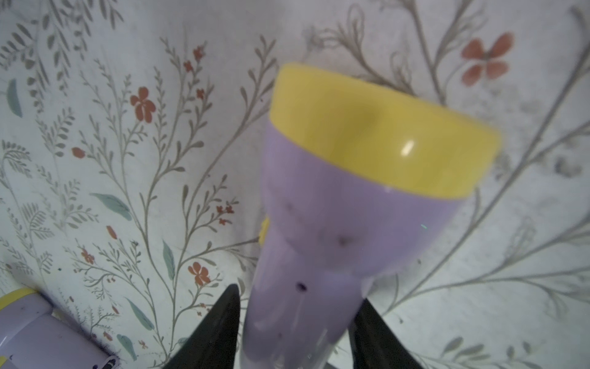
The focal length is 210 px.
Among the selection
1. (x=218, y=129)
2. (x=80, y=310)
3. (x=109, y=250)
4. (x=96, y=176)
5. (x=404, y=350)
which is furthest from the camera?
(x=80, y=310)

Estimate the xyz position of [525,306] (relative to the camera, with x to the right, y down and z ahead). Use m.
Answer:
(0.085, 0.043, 0.075)

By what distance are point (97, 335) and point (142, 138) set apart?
0.750 ft

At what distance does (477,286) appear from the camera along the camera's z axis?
0.256 ft

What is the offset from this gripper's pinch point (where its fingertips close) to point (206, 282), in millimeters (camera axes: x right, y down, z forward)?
(-53, 7, 30)

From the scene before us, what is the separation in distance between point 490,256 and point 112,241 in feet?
0.672

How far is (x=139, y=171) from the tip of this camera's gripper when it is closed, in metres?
0.100

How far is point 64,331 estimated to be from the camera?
8.00 inches

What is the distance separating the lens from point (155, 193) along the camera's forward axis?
4.43 inches

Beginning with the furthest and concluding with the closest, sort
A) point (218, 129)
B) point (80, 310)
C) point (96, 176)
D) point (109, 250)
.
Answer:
point (80, 310) → point (109, 250) → point (96, 176) → point (218, 129)

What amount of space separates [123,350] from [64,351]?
49 mm

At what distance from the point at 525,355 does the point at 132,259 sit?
0.211 m

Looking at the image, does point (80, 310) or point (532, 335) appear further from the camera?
point (80, 310)

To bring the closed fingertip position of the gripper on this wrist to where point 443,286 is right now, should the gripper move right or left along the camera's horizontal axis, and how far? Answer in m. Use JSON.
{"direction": "right", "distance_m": 0.060}

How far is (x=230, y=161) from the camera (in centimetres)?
9.2

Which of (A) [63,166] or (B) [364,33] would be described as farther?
(A) [63,166]

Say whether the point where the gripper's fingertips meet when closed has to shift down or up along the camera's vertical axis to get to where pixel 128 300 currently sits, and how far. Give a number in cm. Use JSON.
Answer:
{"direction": "down", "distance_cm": 3.7}

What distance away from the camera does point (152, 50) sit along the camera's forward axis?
0.085 meters

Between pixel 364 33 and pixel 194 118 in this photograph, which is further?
pixel 194 118

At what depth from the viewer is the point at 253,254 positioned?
0.348 ft

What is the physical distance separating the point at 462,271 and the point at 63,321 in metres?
0.356

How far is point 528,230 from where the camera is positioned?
0.067 metres

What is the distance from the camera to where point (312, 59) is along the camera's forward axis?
0.069m

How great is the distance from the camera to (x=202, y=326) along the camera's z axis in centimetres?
6.9

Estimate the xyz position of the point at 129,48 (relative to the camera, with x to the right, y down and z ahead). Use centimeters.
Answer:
(-6.9, -5.2, 8.8)

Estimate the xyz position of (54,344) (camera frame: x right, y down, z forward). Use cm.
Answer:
(-22.1, 14.2, 19.1)

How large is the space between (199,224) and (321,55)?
3.72 inches
